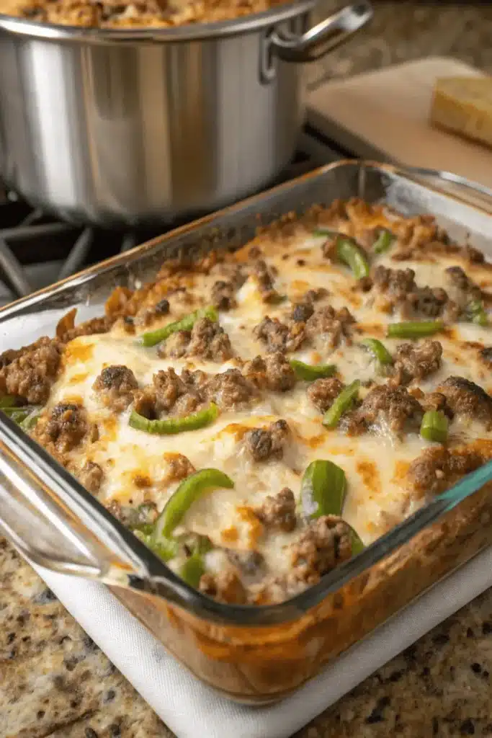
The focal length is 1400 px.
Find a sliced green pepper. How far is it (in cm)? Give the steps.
Pixel: (175, 422)
Edges: (130, 427), (216, 417)
Size in the image = √((216 − 130)² + (427 − 417)²) = 87 px
Actual size ≈ 5.0 cm
Depth = focal length × actual size ÷ size in the image = 1400 × 5.0 ÷ 87 = 80.5 cm
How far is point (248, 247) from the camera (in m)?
0.995
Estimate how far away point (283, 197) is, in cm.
101.4
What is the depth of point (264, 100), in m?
0.989
